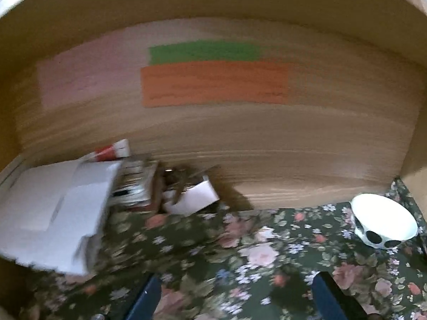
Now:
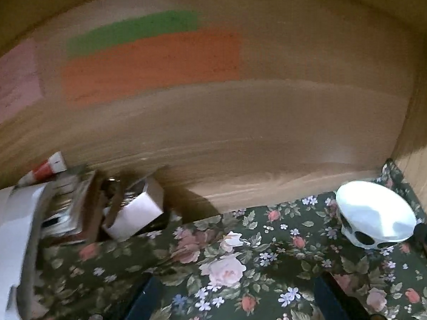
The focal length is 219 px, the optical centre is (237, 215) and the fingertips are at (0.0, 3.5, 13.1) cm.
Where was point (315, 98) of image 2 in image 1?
[341, 123]
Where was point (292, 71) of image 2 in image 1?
[325, 101]
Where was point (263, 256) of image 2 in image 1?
[291, 246]
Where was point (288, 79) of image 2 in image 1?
[321, 106]
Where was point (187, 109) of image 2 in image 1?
[242, 121]
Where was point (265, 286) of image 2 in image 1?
[293, 268]
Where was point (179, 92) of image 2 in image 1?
[238, 106]
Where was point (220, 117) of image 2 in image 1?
[267, 131]
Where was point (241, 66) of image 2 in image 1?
[287, 93]
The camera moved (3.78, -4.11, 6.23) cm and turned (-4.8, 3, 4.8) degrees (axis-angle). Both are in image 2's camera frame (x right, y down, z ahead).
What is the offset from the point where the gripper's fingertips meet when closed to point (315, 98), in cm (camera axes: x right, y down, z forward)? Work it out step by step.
In image 1: (341, 123)
Lens distortion: too large to triangulate
Estimated depth ≈ 25.0 cm
Right of the camera ≈ 10.6 cm
Down from the camera ≈ -15.8 cm
Offset = (right, down, depth) − fingertips = (10.6, -15.8, 25.0) − (0.0, 3.5, 13.1) = (10.6, -19.3, 11.9) cm
If I closed now, would that point be between the fingertips? no
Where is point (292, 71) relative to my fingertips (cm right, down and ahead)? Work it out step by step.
In image 1: (325, 101)
Lens distortion: too large to triangulate
Estimated depth ≈ 21.9 cm
Right of the camera ≈ 6.8 cm
Down from the camera ≈ -17.6 cm
Offset = (right, down, depth) − fingertips = (6.8, -17.6, 21.9) − (0.0, 3.5, 13.1) = (6.8, -21.1, 8.8) cm
If I closed now, would that point be between the fingertips? no
